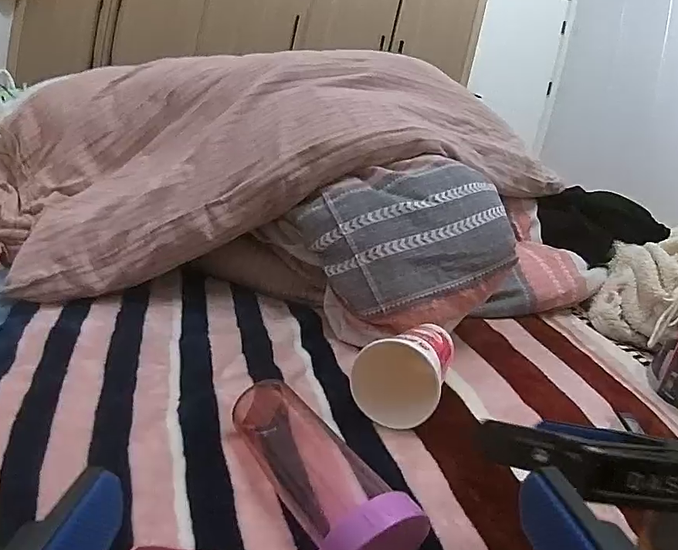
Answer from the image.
How far into the scene is pixel (105, 389), counting from the camera?
14.6 inches
I want to know how far pixel (259, 149) is from the camera.
22.6 inches
Locate a bottle and estimate the distance from the camera (inches).
(324, 482), 10.9 inches
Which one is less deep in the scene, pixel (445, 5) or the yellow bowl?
not in this picture
